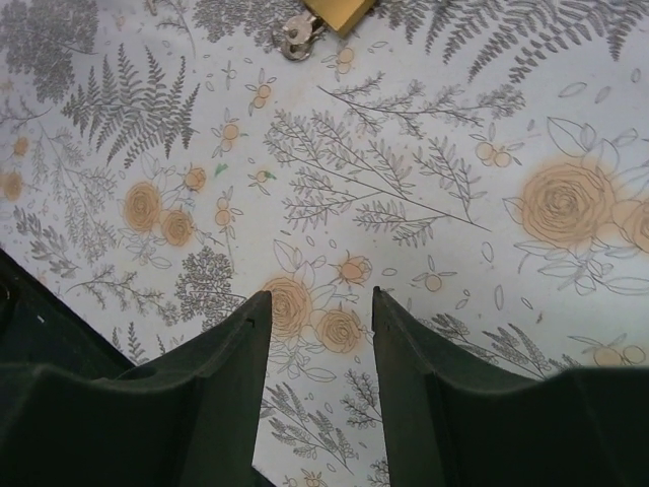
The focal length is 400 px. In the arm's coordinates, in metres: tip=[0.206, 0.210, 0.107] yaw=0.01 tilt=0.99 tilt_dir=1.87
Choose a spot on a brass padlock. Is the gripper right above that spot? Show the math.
Brass padlock: at (341, 14)
Going straight down, the gripper lands at: (387, 289)
Gap right in the image ~ -0.020 m
Gap up in the image ~ 0.160 m
Image right, in the arm's axes = (cos(yaw), sin(yaw)) = (cos(0.01), sin(0.01)) = (1.000, 0.010)
Image up, in the arm's axes = (-sin(yaw), cos(yaw)) = (-0.010, 1.000)
Move = gap right * image right + gap up * image up = -0.020 * (1.000, 0.010) + 0.160 * (-0.010, 1.000) = (-0.022, 0.160) m
Goal = tip + move = (0.206, 0.210) + (-0.022, 0.160) = (0.184, 0.370) m
Distance to move = sqrt((-0.022)**2 + 0.160**2) = 0.162 m
Lined up (within 0.02 m)? 0.162 >= 0.02, so no
